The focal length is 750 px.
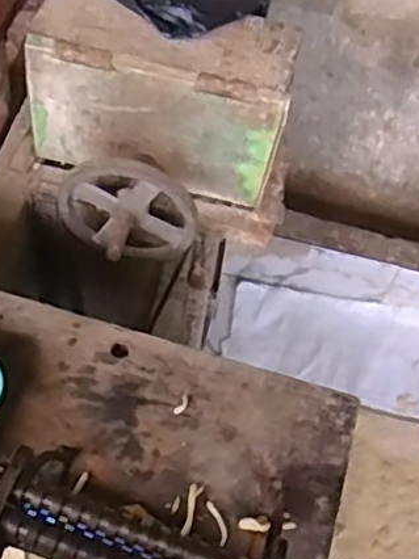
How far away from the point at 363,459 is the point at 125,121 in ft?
2.978

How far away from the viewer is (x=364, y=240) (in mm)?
1682

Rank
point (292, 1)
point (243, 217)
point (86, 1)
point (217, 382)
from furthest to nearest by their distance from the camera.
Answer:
point (292, 1), point (243, 217), point (86, 1), point (217, 382)

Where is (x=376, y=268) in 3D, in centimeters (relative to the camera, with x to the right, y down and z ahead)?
(37.3, -2.5, 171.4)

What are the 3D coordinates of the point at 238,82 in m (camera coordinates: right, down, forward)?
(0.035, -0.246, 0.942)

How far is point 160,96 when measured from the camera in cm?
98.7

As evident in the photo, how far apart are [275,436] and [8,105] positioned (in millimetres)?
912

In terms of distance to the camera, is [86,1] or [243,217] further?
[243,217]

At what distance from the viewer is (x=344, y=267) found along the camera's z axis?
1.721 metres

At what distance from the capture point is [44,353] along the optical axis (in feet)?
2.516

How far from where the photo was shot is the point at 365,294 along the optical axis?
1781mm

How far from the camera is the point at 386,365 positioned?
1.735 m

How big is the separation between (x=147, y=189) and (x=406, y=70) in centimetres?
101.2

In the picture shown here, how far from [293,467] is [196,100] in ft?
1.637

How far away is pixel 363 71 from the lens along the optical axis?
179.5 cm

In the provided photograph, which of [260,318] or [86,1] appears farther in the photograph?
[260,318]

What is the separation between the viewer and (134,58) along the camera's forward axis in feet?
3.127

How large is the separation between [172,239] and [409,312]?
0.901 meters

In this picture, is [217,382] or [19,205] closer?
[217,382]

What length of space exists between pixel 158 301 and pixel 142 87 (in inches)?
15.36

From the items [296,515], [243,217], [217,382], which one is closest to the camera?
[296,515]

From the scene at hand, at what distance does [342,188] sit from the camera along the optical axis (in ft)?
6.846

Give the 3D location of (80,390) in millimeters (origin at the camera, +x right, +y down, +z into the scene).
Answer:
(-130, 112, 749)
